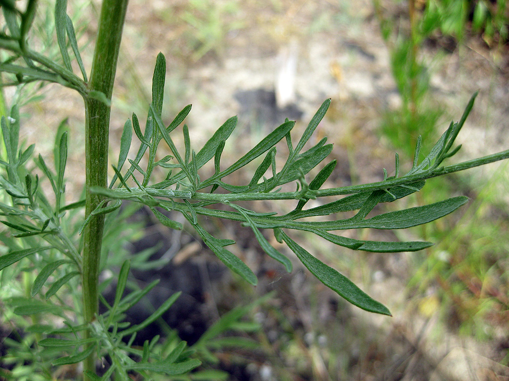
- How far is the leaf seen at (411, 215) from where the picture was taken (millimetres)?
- 95 millimetres
